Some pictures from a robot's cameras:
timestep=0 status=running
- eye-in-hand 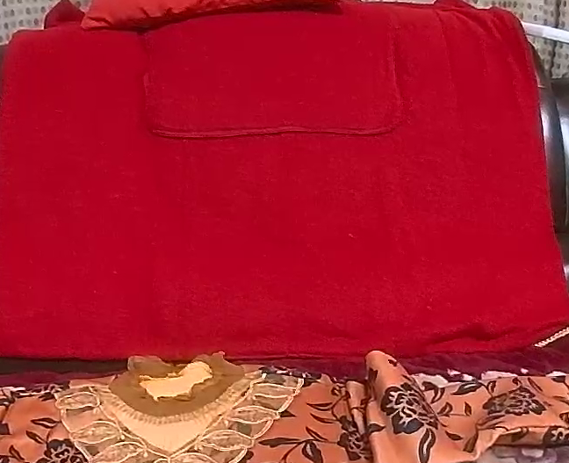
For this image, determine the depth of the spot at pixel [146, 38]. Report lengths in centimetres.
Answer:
approx. 79.5 cm
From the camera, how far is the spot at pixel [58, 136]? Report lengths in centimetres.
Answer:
approx. 74.4 cm
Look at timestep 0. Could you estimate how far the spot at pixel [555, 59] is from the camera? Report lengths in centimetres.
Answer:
approx. 106.5 cm
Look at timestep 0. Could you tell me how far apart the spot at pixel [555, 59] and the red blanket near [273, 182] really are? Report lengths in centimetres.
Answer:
approx. 77.8 cm
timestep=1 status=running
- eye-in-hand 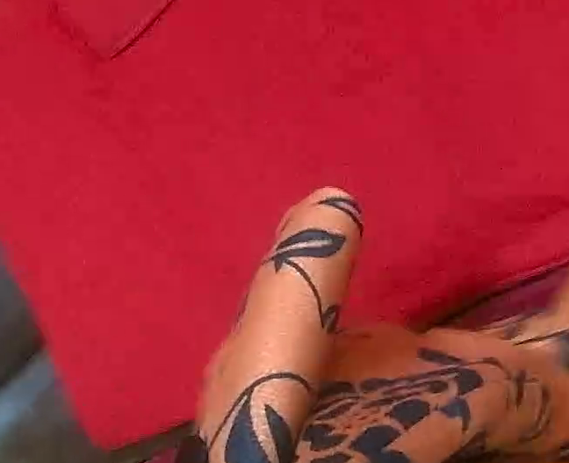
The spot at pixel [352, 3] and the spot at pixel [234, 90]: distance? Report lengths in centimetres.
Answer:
approx. 11.1 cm
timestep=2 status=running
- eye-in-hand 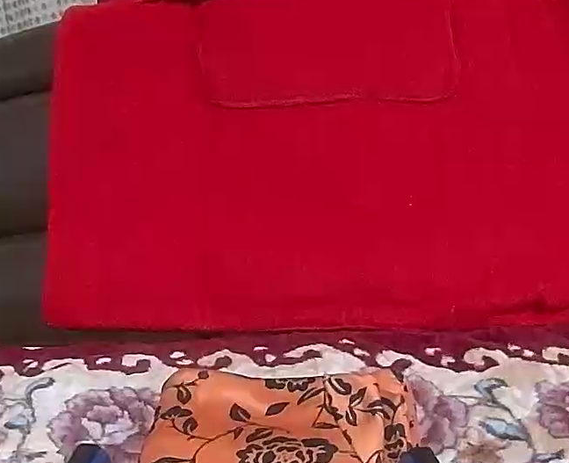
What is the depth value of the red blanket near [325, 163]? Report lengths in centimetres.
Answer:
approx. 74.6 cm
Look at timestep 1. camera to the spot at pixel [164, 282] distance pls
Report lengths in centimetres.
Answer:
approx. 45.8 cm
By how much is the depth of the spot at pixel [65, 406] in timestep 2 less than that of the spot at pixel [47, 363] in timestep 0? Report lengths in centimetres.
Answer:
15.4 cm
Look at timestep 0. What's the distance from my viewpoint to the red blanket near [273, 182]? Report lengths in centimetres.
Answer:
approx. 73.9 cm
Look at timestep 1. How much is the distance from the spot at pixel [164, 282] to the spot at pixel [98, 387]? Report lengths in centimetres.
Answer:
approx. 15.5 cm
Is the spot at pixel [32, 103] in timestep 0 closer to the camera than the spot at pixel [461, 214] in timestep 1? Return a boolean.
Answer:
false
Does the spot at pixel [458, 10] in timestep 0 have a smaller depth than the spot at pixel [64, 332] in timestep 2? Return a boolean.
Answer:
false
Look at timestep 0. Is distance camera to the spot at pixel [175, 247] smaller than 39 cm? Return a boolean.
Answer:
false
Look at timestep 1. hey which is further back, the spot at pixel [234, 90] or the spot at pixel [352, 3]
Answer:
the spot at pixel [234, 90]
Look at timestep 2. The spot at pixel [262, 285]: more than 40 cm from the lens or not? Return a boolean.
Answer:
true
